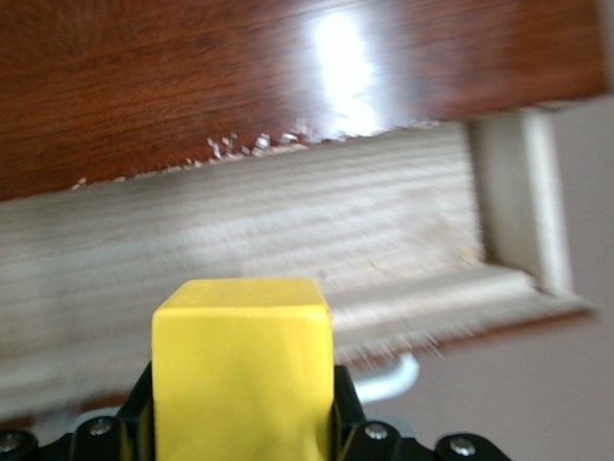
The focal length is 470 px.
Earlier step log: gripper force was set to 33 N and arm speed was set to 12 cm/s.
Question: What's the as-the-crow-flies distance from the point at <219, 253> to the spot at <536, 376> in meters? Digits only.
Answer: 0.323

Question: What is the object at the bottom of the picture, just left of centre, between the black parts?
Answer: It is a bright yellow block-shaped piece with smooth sides.

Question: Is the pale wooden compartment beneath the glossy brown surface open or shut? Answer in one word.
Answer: Open

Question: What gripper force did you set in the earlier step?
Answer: The gripper force was set to 33 N.

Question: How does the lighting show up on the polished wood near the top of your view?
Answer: A bright white glare reflects off the polished wood.

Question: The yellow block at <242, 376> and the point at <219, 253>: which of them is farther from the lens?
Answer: point at <219, 253>

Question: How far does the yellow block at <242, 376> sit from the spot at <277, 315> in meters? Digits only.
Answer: 0.020

